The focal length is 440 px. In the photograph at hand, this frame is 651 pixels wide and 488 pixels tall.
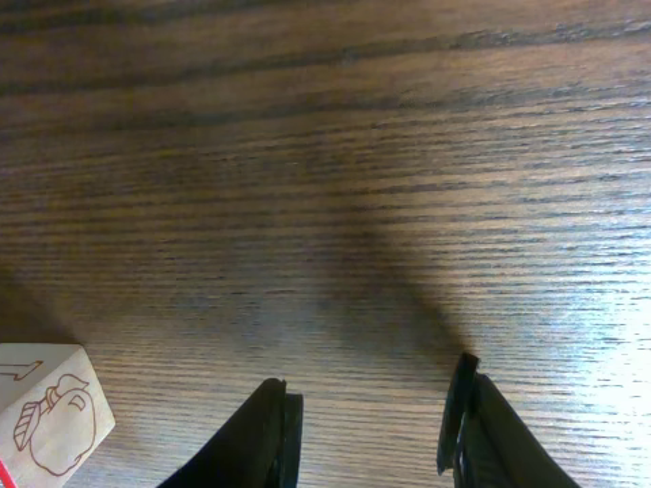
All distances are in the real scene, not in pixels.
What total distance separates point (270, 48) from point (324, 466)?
0.352ft

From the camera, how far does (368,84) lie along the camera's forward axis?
3.14 inches

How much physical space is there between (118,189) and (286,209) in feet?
0.132

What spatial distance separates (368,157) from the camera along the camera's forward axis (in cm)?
8.5

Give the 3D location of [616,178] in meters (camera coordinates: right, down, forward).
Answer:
(0.052, -0.012, 0.076)

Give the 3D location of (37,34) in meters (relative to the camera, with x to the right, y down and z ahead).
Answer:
(-0.059, -0.043, 0.092)

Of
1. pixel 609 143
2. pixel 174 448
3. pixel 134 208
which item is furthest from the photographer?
pixel 174 448

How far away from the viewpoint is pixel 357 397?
4.32 inches

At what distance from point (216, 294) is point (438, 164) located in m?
0.060

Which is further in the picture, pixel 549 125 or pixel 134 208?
pixel 134 208

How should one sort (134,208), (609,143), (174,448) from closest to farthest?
1. (609,143)
2. (134,208)
3. (174,448)

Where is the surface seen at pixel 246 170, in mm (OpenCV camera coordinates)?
(-16, -15, 92)

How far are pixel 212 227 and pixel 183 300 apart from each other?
0.074 feet

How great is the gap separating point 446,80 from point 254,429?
0.217 feet

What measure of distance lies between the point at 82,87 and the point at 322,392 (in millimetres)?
89

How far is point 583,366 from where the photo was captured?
9.1 centimetres

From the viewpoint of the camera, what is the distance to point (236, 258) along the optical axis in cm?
10.2

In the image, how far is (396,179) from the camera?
8.6cm

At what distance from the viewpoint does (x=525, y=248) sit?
0.277ft

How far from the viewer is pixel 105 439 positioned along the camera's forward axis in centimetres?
14.1

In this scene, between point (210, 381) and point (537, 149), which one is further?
point (210, 381)

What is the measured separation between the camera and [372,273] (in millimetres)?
95

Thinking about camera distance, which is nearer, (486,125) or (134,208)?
(486,125)
